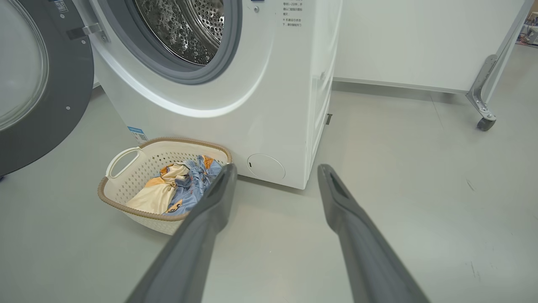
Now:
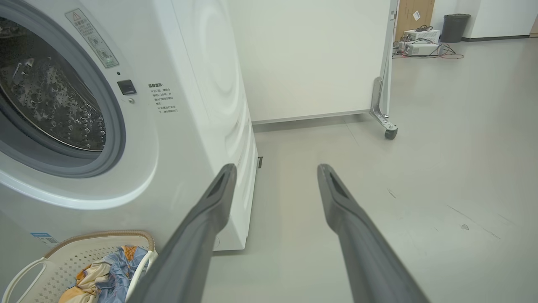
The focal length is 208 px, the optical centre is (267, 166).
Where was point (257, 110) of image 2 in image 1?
[338, 65]
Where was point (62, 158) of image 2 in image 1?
[170, 62]
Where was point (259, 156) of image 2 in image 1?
[329, 113]
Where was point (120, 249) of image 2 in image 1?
[200, 157]
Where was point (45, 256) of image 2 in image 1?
[140, 146]
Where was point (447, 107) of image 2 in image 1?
out of view
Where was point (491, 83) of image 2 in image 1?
out of view
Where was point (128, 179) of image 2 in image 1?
[225, 93]
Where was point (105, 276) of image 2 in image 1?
[183, 176]
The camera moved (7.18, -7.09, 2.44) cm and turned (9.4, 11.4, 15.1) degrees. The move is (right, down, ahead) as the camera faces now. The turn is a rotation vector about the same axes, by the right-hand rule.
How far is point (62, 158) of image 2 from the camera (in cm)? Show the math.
In image 1: (170, 62)
Lens distortion: too large to triangulate
Estimated depth ≈ 43.7 cm
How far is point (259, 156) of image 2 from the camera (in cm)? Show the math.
In image 1: (329, 113)
Lens distortion: small
Without the rotation = (329, 113) rotated by (-9.4, -11.4, -15.1) degrees = (275, 141)
Disparity in x = 275 - 259 = 16 px
Pixels from centre = 275 - 267 = 8 px
Depth = (focal length * move right - pixels from centre * move ahead) / disparity = (208 * 7.18 - 8 * 2.44) / 16 = (1493.44 - 19.52) / 16 = 1473.92 / 16 = 92.1 cm
